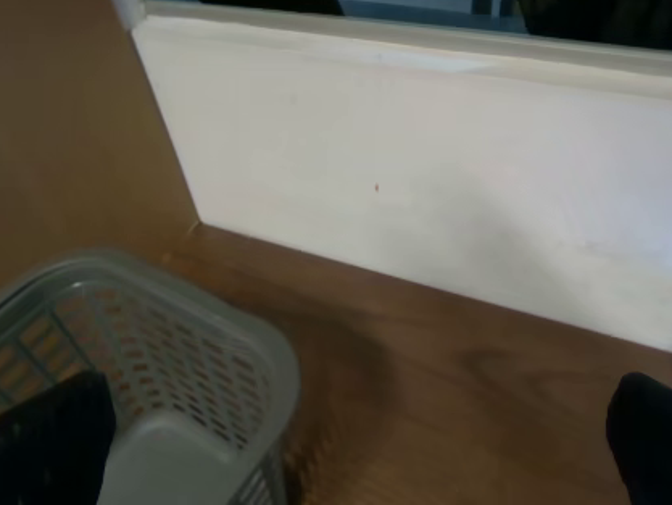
- On which side, left or right, of the fingers is the grey plastic basket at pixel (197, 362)?
- Left.
- 6 in forward along the gripper axis — would that still leave it short of the grey plastic basket?
- Yes.
